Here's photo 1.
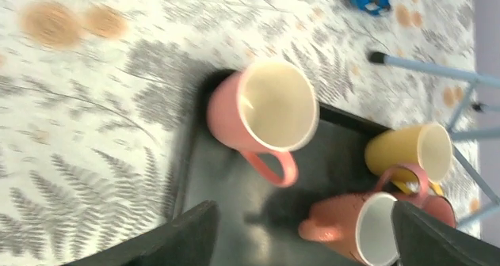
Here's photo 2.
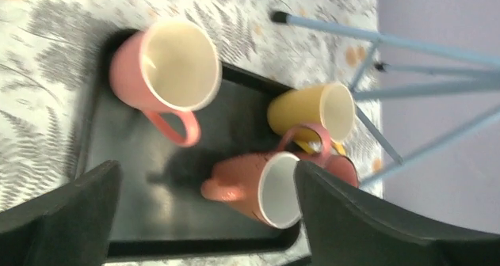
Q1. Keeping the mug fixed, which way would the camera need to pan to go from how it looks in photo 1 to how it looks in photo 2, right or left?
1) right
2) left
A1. 1) right

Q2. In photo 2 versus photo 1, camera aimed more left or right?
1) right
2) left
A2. 1) right

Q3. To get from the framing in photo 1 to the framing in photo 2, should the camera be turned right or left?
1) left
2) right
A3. 2) right

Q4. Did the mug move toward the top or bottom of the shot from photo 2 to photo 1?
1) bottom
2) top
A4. 1) bottom

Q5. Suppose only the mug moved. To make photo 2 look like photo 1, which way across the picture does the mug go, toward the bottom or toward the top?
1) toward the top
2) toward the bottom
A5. 2) toward the bottom

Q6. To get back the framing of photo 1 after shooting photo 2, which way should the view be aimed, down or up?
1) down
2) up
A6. 2) up

